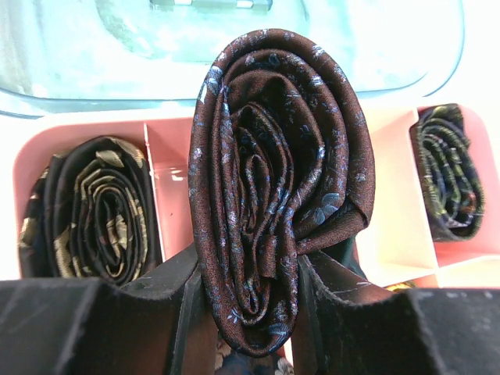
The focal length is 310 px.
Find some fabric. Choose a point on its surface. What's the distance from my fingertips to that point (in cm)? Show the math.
Where the fingertips would meet: pixel (253, 229), depth ≈ 14.9 cm
Fabric: pixel (282, 171), depth ≈ 10.5 cm
Forward = object depth − fingertip depth = 10.5 − 14.9 = -4.4 cm
Right of the fingertips ≈ 1.0 cm
Down from the fingertips ≈ -2.5 cm
Straight-line distance = √(forward² + right² + down²) = √((-4.4)² + 1.0² + (-2.5)²) = 5.2 cm
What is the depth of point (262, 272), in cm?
9.0
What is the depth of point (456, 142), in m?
0.231
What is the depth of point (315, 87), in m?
0.097
